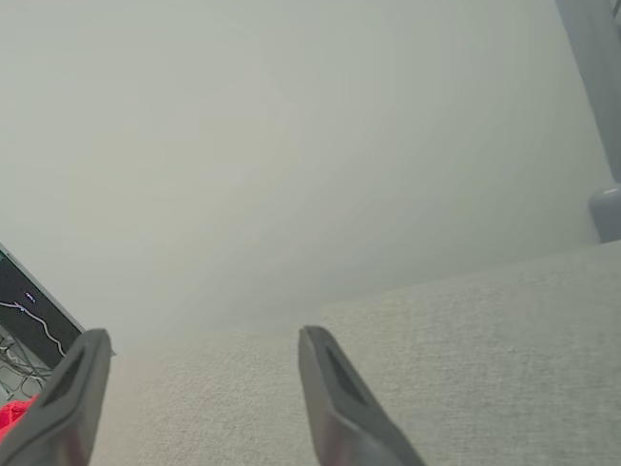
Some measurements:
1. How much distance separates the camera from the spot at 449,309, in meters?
0.302 m.
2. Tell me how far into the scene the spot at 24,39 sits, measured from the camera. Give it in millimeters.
Somewhere near 614 mm.
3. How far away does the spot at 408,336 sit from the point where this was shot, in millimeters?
The depth is 293 mm.
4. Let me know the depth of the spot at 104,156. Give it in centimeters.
Its depth is about 69.5 cm.
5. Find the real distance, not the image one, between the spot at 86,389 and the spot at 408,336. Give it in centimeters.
Around 23.9 cm.
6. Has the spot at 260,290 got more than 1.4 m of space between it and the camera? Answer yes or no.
No.
